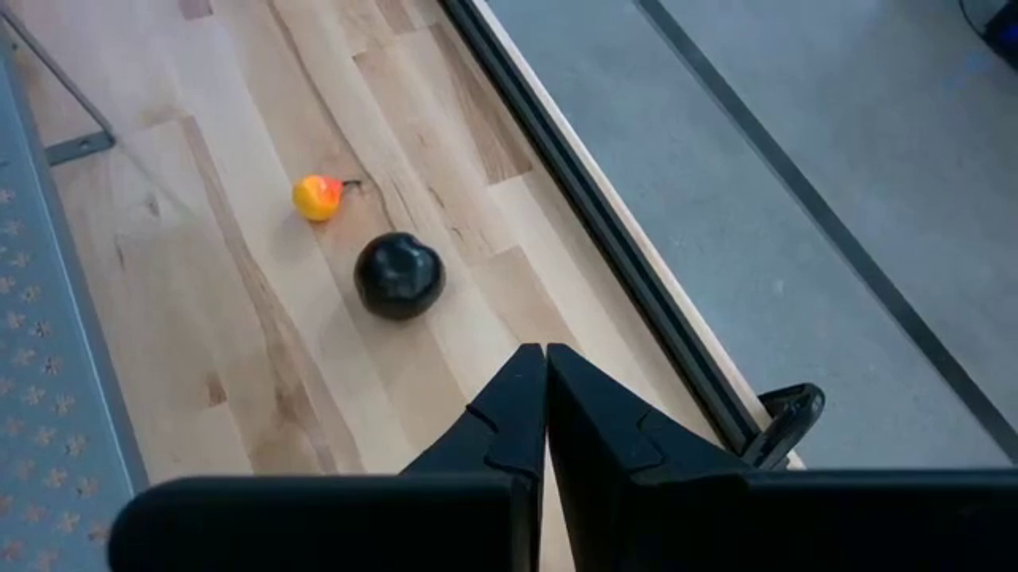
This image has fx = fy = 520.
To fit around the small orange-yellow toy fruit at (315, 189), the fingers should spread 32 millimetres.
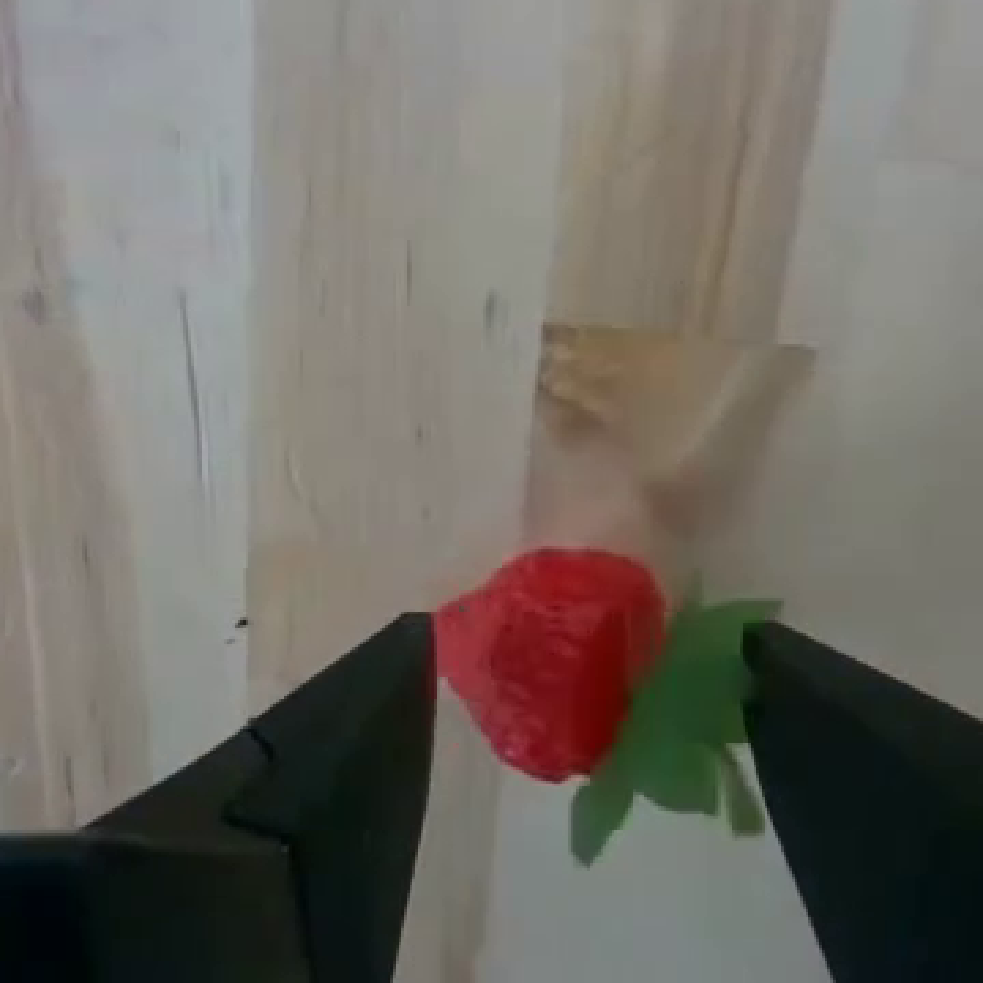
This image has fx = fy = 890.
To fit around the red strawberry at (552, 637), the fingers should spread 34 millimetres.
